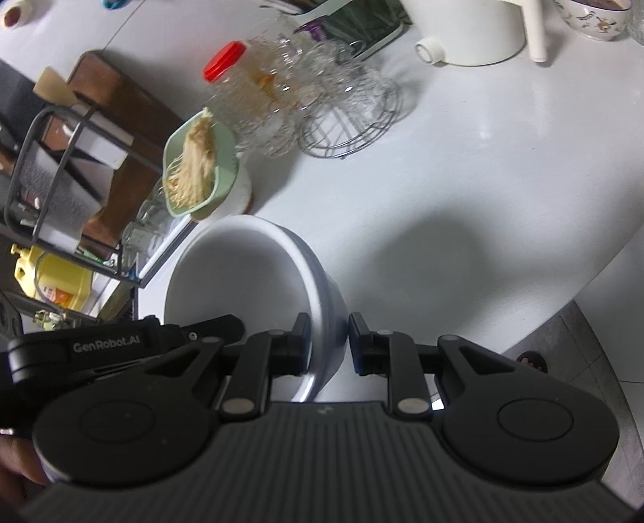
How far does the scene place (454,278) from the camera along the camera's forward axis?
0.251m

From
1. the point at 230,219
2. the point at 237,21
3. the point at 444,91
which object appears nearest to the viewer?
the point at 230,219

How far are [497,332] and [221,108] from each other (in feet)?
1.377

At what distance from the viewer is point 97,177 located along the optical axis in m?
0.387

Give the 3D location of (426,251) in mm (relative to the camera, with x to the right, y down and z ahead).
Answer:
(96, 6, 276)

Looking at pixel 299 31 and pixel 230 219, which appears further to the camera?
pixel 299 31

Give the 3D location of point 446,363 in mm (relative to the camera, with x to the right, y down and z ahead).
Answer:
(35, 34, 76)

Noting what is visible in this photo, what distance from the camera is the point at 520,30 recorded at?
0.254 m

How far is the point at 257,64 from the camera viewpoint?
392mm

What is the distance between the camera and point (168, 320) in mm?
156

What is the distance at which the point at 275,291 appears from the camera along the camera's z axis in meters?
0.180

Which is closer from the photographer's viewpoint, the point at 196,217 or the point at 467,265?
the point at 467,265

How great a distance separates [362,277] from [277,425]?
0.843 feet

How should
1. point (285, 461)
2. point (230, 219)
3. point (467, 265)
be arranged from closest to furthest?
1. point (285, 461)
2. point (230, 219)
3. point (467, 265)

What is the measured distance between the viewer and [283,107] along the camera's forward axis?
1.329 feet

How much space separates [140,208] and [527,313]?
0.656 m

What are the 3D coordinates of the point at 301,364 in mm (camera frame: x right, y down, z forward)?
(-8, 39, 92)

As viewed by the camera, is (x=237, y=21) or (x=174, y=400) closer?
(x=174, y=400)

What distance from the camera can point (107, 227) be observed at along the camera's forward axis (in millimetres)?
539

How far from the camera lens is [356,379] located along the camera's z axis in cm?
26.2

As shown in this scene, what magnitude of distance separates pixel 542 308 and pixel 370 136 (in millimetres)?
288

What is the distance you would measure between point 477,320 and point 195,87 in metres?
0.582

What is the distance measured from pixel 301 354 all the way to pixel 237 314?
10.2 cm
